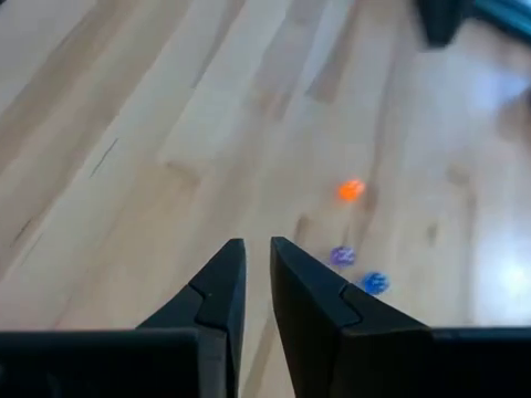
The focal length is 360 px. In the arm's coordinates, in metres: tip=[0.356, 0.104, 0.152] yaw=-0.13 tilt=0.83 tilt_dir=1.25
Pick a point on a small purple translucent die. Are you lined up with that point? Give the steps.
Small purple translucent die: pixel (341, 253)
Spot straight below the gripper: (199, 322)
Gap right in the picture ~ 0.116 m
Gap up in the picture ~ 0.057 m
Picture right, in the arm's axes = (cos(yaw), sin(yaw)) = (cos(-0.13), sin(-0.13)) = (0.992, -0.130)
Picture up, in the arm's axes = (-sin(yaw), cos(yaw)) = (0.130, 0.992)
Move = gap right * picture right + gap up * picture up = 0.116 * (0.992, -0.130) + 0.057 * (0.130, 0.992) = (0.122, 0.041) m
Goal = tip + move = (0.356, 0.104) + (0.122, 0.041) = (0.478, 0.145) m
Length of the move = sqrt(0.122**2 + 0.041**2) = 0.129 m
Lined up (within 0.02 m)? 0.129 >= 0.02, so no
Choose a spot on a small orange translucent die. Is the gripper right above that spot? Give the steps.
Small orange translucent die: pixel (351, 188)
Spot straight below the gripper: (199, 322)
Gap right in the picture ~ 0.135 m
Gap up in the picture ~ 0.119 m
Picture right, in the arm's axes = (cos(yaw), sin(yaw)) = (cos(-0.13), sin(-0.13)) = (0.992, -0.130)
Picture up, in the arm's axes = (-sin(yaw), cos(yaw)) = (0.130, 0.992)
Move = gap right * picture right + gap up * picture up = 0.135 * (0.992, -0.130) + 0.119 * (0.130, 0.992) = (0.149, 0.100) m
Goal = tip + move = (0.356, 0.104) + (0.149, 0.100) = (0.505, 0.204) m
Length of the move = sqrt(0.149**2 + 0.100**2) = 0.179 m
Lined up (within 0.02 m)? 0.179 >= 0.02, so no
